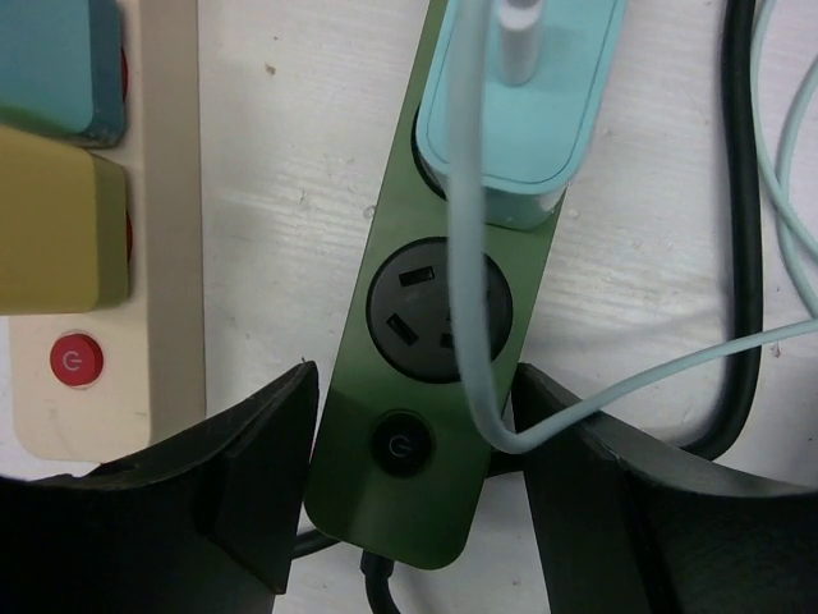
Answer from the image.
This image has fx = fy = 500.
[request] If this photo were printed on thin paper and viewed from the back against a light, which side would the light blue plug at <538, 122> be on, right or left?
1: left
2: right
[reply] 1
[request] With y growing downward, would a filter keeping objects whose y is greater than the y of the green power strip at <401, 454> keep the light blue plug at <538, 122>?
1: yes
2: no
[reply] 2
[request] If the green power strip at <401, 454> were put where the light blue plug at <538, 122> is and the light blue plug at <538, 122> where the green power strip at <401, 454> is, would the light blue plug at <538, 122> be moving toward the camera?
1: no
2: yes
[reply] 1
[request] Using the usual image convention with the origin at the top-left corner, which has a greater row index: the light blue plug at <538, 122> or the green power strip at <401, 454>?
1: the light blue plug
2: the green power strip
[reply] 2
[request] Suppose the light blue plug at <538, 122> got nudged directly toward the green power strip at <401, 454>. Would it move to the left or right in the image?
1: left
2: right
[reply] 1
